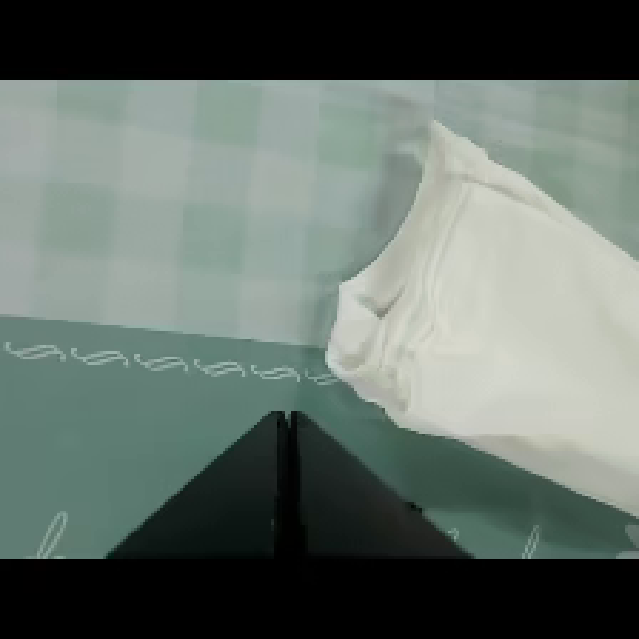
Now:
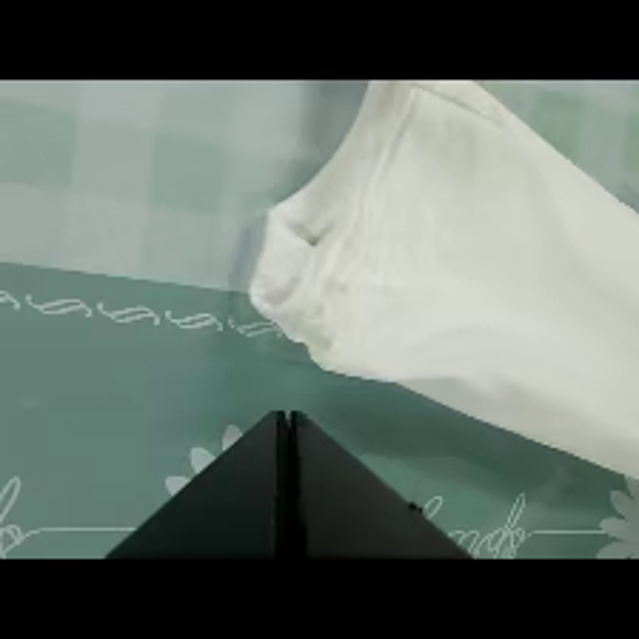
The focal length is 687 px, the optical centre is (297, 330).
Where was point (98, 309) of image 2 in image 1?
[135, 359]
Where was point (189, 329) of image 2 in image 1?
[217, 376]
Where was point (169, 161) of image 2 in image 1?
[197, 227]
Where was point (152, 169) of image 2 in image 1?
[182, 235]
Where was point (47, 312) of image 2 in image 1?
[89, 363]
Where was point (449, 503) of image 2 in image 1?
[465, 536]
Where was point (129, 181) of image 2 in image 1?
[162, 245]
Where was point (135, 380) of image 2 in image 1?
[169, 423]
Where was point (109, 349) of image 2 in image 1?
[146, 395]
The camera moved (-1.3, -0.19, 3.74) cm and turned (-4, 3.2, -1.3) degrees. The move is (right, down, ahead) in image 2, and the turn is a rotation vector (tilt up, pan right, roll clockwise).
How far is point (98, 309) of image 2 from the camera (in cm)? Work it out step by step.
In image 1: (135, 359)
Lens distortion: small
Corrected for the turn = (135, 359) rotated by (4, -3.2, 1.3) degrees = (94, 307)
Parallax in x = 94 - 98 = -4 px, too small to triangulate
Estimated depth: about 35.1 cm
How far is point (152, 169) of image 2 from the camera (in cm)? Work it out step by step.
In image 1: (182, 235)
Lens distortion: small
Corrected for the turn = (182, 235) rotated by (4, -3.2, 1.3) degrees = (143, 181)
Parallax in y = 181 - 169 = 12 px
Pixels from centre = 181 - 330 = -149 px
Depth = (focal length * move down - pixels from centre * move ahead) / parallax = (687 * (-0.19) - (-149) * 3.74) / 12 = (-130.53 - (-557.26)) / 12 = 426.73 / 12 = 35.6 cm
